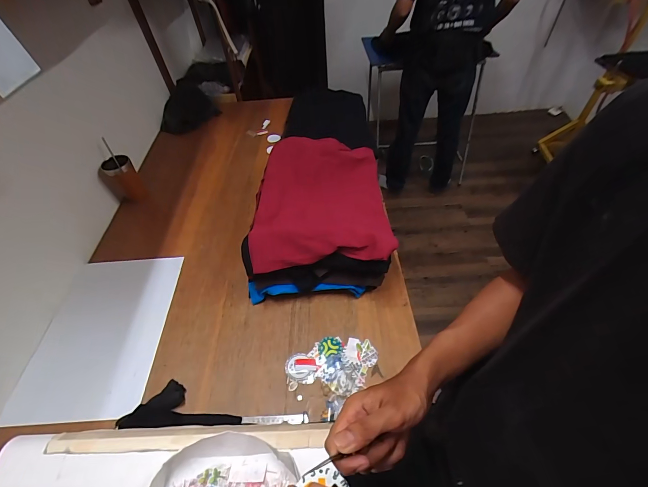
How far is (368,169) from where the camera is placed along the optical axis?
3.297ft

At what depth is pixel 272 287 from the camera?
2.515 ft

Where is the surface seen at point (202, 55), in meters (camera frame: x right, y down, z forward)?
(-0.670, -1.034, 1.728)

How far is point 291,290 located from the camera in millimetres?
780

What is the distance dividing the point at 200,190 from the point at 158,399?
0.677 meters

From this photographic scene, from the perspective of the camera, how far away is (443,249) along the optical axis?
1894mm

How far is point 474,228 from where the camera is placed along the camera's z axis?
2007mm

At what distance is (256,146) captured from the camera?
4.074 feet

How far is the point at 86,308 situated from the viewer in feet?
2.758

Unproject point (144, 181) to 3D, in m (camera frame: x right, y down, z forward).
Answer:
(-0.604, -0.208, 1.056)

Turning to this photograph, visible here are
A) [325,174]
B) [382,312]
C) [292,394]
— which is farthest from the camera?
[325,174]

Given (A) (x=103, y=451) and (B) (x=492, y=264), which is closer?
(A) (x=103, y=451)

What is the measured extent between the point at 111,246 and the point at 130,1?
3.160ft

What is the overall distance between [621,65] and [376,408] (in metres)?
1.992

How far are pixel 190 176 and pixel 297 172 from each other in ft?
1.434

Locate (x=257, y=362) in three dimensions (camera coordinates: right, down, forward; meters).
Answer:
(-0.149, 0.267, 0.706)

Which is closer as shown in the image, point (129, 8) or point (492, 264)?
point (129, 8)

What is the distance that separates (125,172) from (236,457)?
0.908 metres

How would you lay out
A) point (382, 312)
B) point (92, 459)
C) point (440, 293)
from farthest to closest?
point (440, 293) → point (382, 312) → point (92, 459)

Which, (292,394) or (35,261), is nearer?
(292,394)

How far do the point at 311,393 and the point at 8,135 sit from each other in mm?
960

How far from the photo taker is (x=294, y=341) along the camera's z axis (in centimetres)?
73.4

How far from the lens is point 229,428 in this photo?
0.494 m
